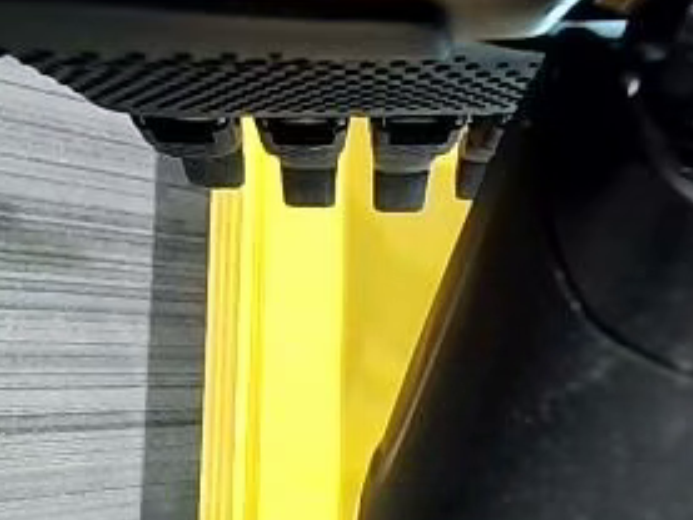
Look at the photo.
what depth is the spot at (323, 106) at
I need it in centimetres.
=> 10.5 centimeters.
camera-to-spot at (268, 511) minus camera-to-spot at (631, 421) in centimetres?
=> 46.7 centimeters.
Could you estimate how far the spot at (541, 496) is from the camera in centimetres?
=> 7.5 centimeters.
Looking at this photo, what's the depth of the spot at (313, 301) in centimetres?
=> 56.9 centimeters.
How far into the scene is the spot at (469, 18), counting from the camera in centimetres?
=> 6.2 centimeters.
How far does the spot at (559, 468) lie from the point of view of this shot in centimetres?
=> 7.3 centimeters.
